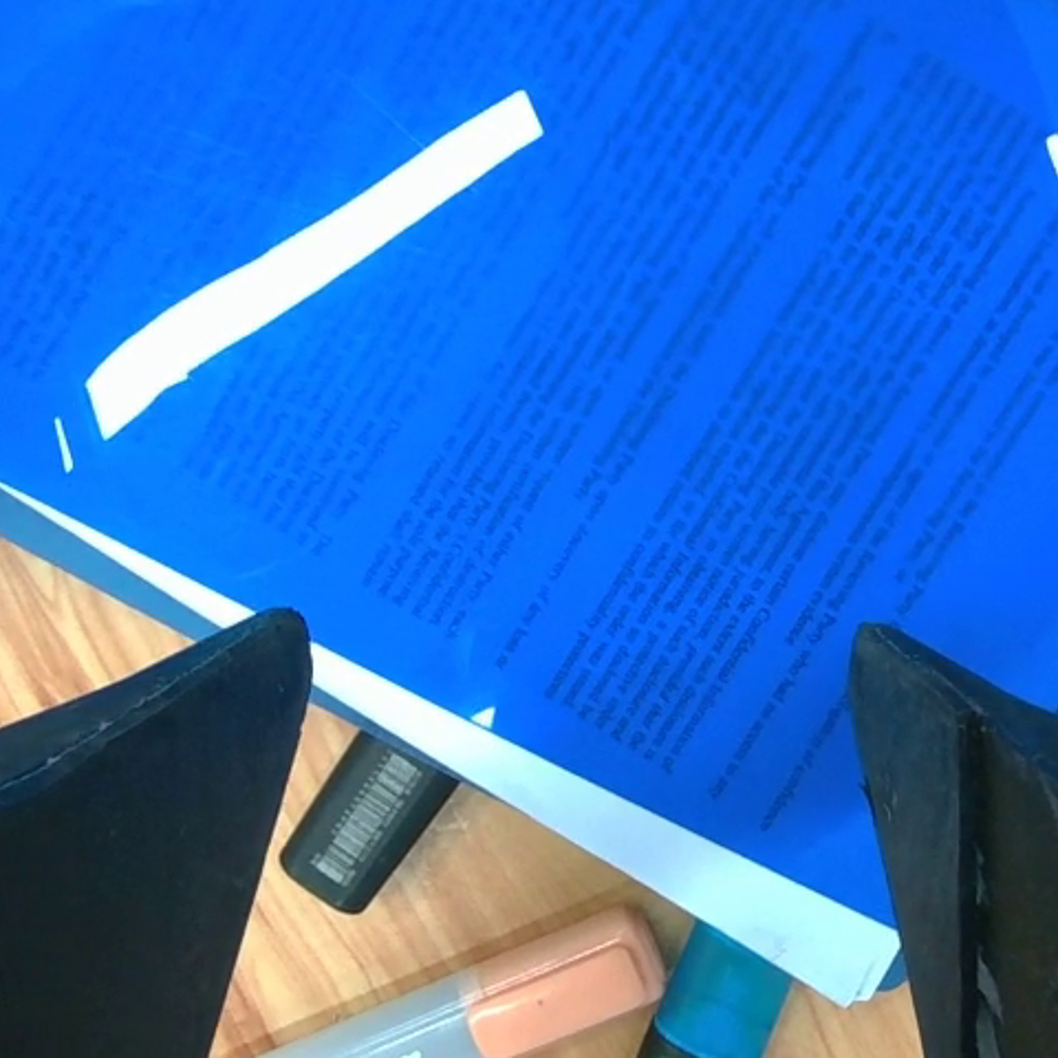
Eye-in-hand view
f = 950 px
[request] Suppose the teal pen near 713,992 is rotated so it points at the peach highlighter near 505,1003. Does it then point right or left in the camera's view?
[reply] Left
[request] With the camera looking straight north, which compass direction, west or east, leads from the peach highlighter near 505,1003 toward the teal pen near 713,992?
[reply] East
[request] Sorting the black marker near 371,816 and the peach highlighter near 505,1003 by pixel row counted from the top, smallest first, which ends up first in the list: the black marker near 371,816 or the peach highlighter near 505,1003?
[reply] The black marker
